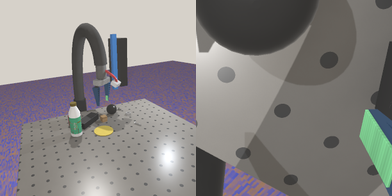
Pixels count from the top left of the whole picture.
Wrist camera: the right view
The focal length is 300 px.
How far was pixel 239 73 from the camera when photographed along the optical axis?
0.193 meters

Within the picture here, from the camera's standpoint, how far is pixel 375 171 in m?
0.252

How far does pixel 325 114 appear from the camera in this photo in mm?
218

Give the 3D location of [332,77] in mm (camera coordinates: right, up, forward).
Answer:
(25, 13, 204)

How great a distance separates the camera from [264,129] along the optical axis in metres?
0.218

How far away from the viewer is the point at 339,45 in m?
0.193

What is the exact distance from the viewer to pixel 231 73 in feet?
0.632

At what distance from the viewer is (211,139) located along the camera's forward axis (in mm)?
217

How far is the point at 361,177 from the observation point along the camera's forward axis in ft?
0.834

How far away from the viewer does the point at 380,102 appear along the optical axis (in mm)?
211

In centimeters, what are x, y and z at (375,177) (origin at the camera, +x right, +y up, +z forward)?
(6.6, -6.5, 25.6)
